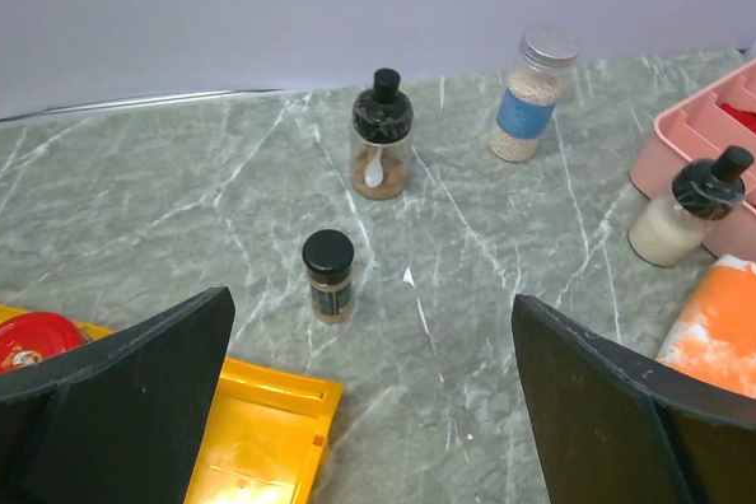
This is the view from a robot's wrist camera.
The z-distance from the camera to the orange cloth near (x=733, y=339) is 44.6 cm.
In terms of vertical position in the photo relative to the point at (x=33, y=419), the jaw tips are further up.
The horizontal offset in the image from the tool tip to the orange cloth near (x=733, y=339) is 31.3 cm right.
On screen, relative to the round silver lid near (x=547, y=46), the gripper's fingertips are lower.
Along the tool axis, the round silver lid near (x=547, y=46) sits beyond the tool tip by 37.3 cm.
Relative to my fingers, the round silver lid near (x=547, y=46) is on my right.
